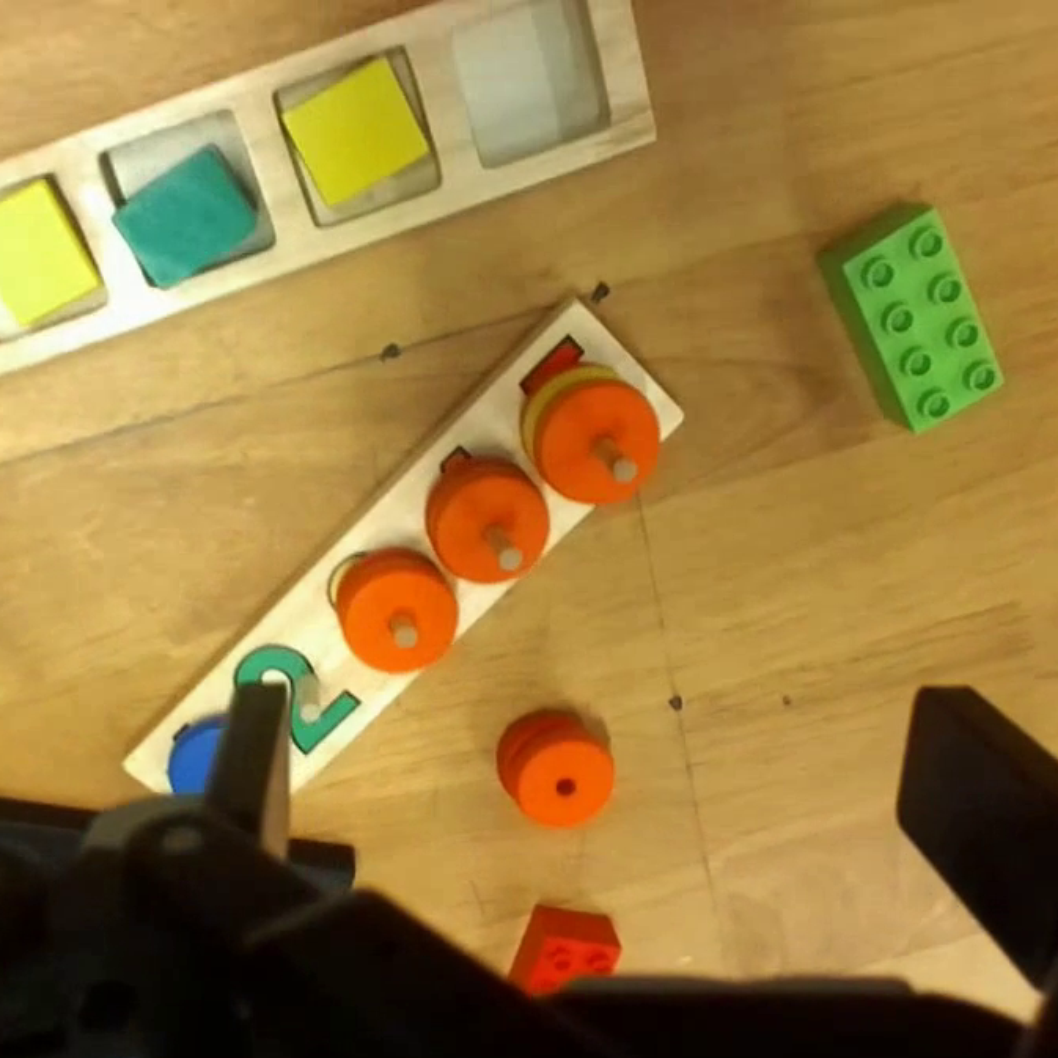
The wooden holder @ (403, 511) is placed, relative to the green brick @ (912, 318), to the left in this shot.
For the green brick @ (912, 318) versus the wooden holder @ (403, 511) in the camera frame, the vertical direction is up.
